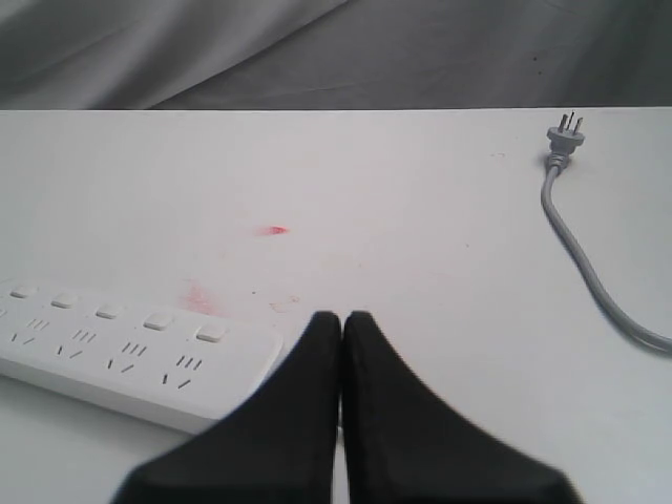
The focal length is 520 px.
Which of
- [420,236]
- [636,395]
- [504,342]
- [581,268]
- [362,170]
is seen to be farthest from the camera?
[362,170]

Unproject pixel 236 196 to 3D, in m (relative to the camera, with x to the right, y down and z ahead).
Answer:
(-0.103, -0.035, 0.539)

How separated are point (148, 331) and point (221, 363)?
0.064 metres

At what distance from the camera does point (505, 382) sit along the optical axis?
317mm

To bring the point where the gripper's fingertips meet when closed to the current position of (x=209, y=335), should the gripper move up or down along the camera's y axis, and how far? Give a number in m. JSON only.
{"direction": "down", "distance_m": 0.033}

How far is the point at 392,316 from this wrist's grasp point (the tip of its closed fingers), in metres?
0.256

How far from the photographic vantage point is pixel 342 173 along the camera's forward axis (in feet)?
1.826

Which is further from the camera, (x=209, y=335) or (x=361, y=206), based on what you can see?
(x=361, y=206)

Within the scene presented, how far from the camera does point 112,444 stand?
1.012 feet

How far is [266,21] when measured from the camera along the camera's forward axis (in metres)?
1.169

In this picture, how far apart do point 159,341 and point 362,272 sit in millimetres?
163

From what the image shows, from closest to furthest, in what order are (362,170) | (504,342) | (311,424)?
(311,424)
(504,342)
(362,170)

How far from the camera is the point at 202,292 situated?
0.415 metres

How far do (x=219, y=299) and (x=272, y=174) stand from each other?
0.665 ft

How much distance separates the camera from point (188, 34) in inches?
48.02

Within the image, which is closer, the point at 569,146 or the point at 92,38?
the point at 569,146

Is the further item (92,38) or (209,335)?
(92,38)

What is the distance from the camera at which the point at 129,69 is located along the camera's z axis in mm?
1298

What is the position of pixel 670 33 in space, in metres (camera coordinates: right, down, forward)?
(0.658, -0.388, 1.023)

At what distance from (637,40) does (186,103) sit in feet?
3.369

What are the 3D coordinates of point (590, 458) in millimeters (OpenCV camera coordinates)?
(133, 119, 273)

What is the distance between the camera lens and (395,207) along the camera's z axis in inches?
19.37

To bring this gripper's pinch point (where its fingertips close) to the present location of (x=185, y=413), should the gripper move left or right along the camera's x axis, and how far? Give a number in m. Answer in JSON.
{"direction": "left", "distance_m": 0.085}

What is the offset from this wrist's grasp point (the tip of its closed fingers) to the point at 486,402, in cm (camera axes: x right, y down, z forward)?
(8.7, 6.7, 18.6)

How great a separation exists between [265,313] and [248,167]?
25.1 cm

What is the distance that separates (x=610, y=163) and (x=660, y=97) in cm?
73.2

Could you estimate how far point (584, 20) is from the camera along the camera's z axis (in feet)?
3.451
